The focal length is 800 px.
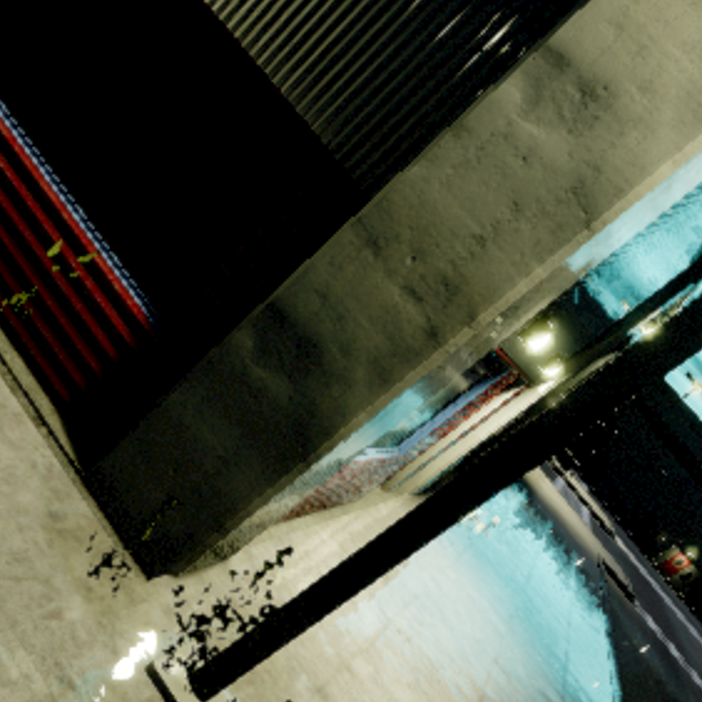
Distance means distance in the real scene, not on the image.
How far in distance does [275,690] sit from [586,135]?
376cm

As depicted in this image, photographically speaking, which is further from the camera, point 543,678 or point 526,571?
point 526,571

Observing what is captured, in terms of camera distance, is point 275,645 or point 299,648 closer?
point 275,645

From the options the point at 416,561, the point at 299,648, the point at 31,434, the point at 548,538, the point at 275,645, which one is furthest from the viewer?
the point at 548,538

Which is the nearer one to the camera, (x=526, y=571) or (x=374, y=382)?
(x=374, y=382)

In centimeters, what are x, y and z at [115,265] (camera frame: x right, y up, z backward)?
(-168, 59, -565)

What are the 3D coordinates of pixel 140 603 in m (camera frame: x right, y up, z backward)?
(-1.27, -1.53, -4.52)

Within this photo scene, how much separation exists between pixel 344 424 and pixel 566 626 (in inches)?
515

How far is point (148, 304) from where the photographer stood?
5549 millimetres

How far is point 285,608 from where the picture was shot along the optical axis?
4091mm

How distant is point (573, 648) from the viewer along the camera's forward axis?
593 inches

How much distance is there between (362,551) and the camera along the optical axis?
4.02 m

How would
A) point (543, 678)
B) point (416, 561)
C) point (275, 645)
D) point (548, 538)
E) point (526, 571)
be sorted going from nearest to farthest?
point (275, 645) → point (416, 561) → point (543, 678) → point (526, 571) → point (548, 538)

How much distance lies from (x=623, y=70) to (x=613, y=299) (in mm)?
5405

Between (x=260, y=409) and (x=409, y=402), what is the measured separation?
0.96 meters

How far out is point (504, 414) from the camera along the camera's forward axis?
1248 centimetres

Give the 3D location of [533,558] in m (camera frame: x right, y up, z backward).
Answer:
(4.14, -4.89, -18.77)

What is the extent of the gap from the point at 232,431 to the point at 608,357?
1525cm

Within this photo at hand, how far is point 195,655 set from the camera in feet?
14.6

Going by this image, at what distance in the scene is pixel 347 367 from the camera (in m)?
4.85

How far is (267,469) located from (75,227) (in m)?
2.30

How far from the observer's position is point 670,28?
4.61 meters

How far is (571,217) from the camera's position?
4.63 metres
